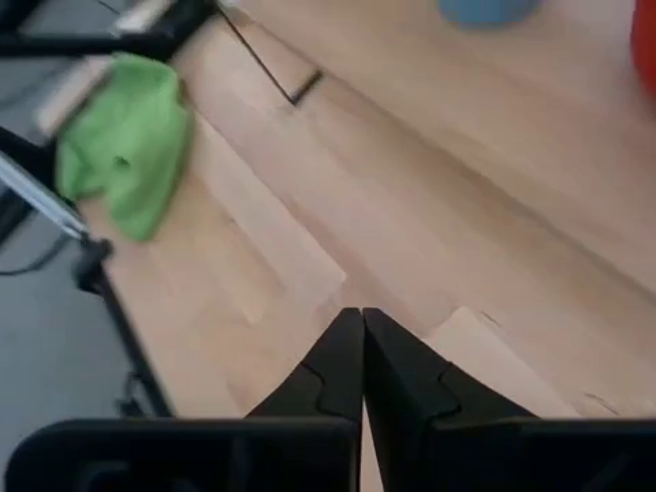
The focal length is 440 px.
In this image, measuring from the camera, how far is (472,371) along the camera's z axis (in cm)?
29.5

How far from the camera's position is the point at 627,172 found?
157 millimetres

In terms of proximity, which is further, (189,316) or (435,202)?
(189,316)

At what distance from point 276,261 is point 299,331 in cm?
6.8

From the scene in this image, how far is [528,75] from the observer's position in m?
0.185

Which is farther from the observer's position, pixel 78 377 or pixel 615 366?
pixel 78 377

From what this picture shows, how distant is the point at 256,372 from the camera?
36.2cm

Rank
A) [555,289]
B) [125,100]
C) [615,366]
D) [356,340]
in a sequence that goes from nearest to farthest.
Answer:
[356,340] → [615,366] → [555,289] → [125,100]

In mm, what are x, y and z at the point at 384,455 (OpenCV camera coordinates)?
(11, 39, 83)

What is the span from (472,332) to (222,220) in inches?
10.13

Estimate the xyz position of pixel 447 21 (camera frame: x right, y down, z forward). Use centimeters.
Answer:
(5.8, -10.9, 21.4)

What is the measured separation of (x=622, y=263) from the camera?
5.85 inches

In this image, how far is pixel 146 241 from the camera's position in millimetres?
472

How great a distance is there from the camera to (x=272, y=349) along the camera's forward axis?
363mm

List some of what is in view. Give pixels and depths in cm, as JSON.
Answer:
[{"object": "green cloth", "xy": [126, 137], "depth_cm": 47.0}]

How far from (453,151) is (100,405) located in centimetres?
165.3

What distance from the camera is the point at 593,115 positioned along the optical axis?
0.169 m

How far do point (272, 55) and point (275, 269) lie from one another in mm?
256
